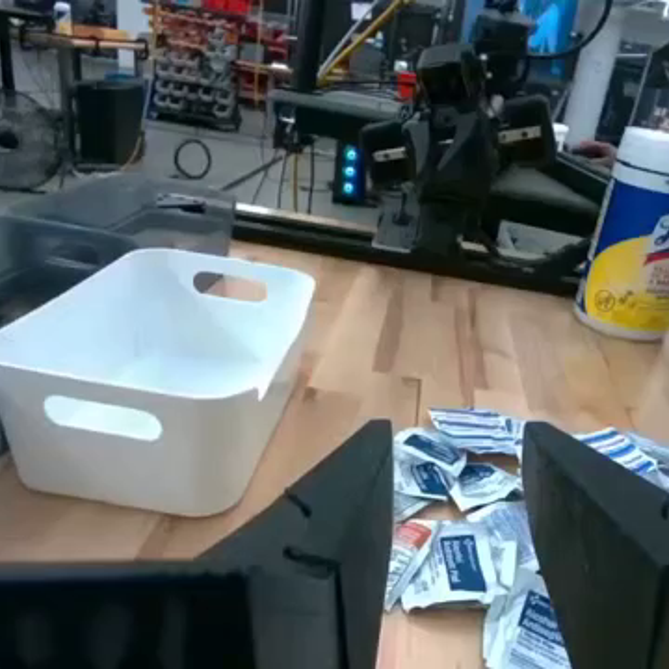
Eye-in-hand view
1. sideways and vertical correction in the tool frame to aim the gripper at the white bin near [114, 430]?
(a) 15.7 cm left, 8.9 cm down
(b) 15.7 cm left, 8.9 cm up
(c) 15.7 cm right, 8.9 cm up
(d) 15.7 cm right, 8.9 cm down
a
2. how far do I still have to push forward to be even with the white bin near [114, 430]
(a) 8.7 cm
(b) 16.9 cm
b
